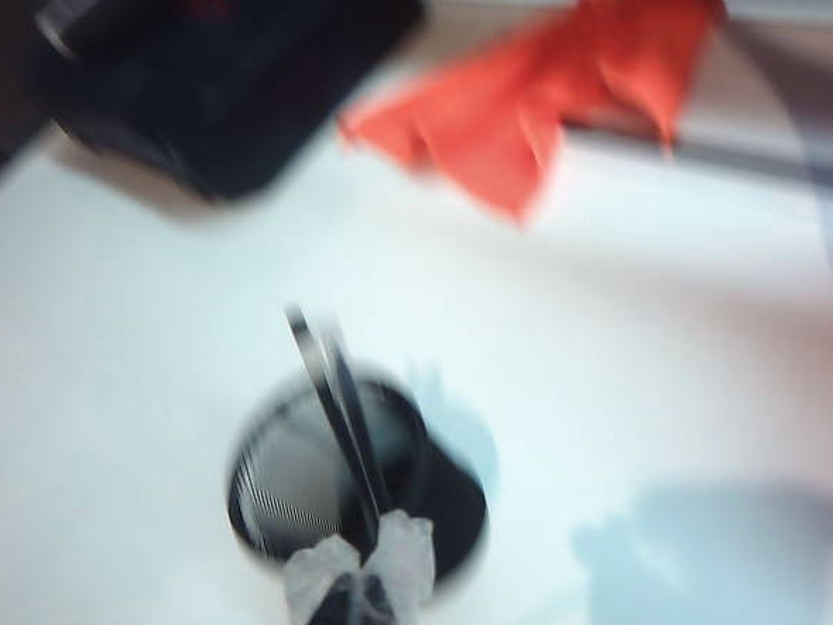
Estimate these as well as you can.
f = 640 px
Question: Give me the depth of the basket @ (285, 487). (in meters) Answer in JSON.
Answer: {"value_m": 0.273}

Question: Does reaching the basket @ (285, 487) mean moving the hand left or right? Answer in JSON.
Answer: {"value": "left"}

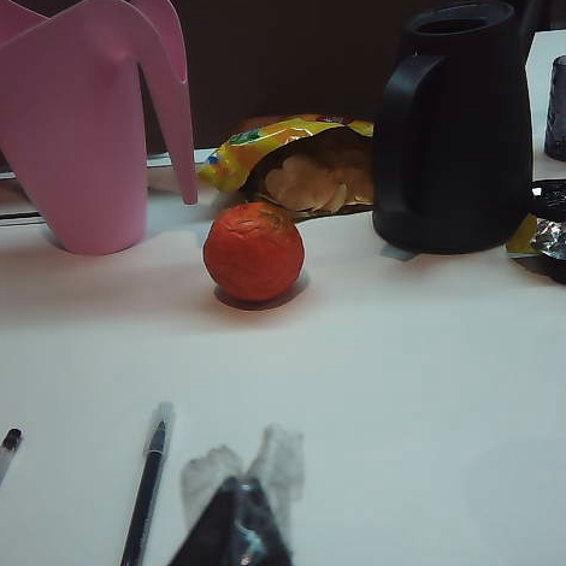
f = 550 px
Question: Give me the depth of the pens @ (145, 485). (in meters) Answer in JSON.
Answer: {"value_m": 0.274}

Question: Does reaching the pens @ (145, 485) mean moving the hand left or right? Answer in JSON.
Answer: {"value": "left"}

